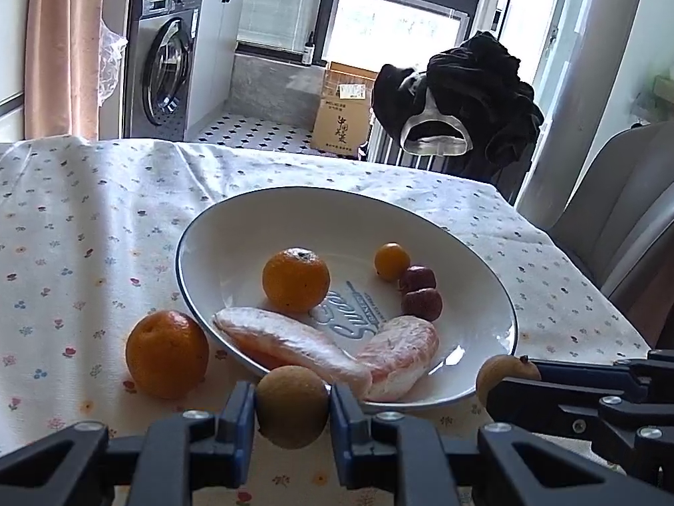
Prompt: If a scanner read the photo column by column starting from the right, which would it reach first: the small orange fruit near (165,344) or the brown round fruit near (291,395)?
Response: the brown round fruit

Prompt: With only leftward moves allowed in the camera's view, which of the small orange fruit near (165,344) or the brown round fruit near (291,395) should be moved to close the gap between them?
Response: the brown round fruit

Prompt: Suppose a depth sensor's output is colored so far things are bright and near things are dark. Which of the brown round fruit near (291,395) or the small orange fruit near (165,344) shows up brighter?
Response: the small orange fruit

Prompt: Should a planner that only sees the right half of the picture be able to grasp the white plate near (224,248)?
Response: no

